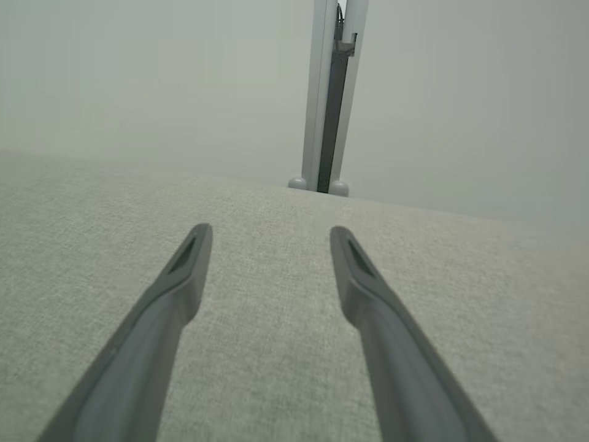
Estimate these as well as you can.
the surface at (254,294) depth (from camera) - 163mm
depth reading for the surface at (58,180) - 275mm
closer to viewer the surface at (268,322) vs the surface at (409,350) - the surface at (409,350)
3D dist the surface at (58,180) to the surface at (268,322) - 266mm
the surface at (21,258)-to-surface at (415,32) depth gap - 311mm
